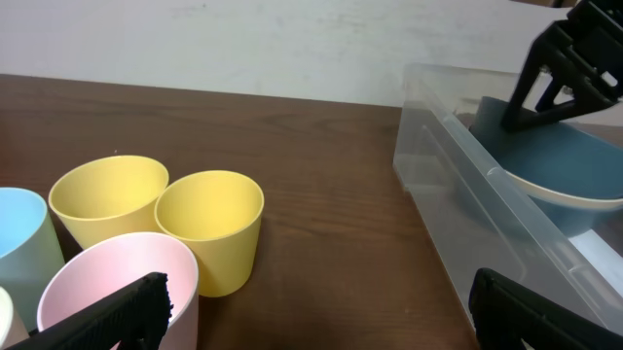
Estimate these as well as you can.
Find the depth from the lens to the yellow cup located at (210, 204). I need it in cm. 27.4 centimeters
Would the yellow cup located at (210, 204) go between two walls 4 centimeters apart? no
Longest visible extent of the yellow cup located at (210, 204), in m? 0.095 meters
